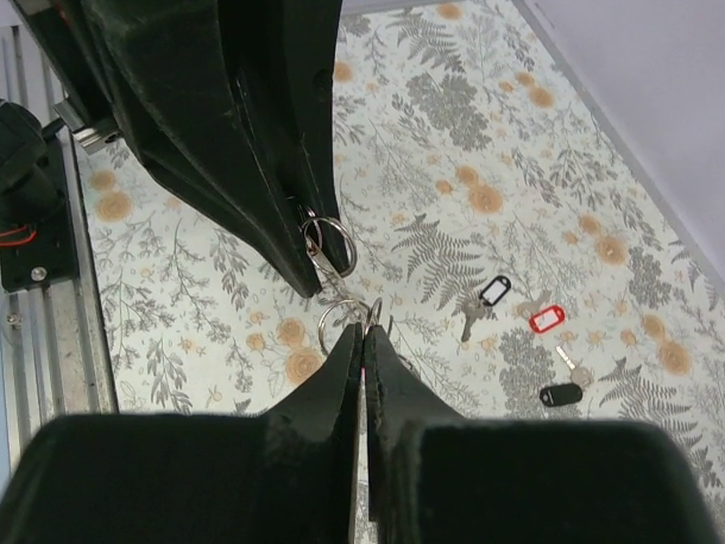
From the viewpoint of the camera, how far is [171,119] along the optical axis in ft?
0.35

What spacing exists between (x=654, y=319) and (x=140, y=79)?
616mm

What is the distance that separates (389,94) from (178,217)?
0.34 meters

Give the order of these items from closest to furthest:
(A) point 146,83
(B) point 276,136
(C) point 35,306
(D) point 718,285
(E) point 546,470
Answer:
1. (E) point 546,470
2. (A) point 146,83
3. (B) point 276,136
4. (C) point 35,306
5. (D) point 718,285

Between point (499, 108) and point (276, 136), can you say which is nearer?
point (276, 136)

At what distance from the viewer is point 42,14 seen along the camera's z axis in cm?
10.4

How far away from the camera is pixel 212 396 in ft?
1.51

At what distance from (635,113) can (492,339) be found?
41.9cm

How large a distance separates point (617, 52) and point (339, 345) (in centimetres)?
73.8

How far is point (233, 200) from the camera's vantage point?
138mm

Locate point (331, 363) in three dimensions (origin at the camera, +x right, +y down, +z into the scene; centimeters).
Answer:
(-0.7, 2.1, 10.9)

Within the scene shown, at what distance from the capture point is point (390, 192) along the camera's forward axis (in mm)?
589

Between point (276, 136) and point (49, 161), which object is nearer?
point (276, 136)

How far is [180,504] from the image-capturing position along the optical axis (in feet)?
0.10

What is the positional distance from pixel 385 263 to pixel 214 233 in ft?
0.66

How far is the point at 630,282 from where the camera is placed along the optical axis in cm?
57.2

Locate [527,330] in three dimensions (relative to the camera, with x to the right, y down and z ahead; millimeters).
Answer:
(188, 67, 529)

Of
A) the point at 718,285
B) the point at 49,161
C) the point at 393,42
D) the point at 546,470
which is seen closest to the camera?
the point at 546,470

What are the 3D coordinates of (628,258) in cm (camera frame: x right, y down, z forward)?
(34.0, -1.7, 58.7)

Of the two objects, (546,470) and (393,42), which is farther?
(393,42)

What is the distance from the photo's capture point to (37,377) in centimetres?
45.1

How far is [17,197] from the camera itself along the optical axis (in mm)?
463

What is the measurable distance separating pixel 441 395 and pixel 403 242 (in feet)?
0.60
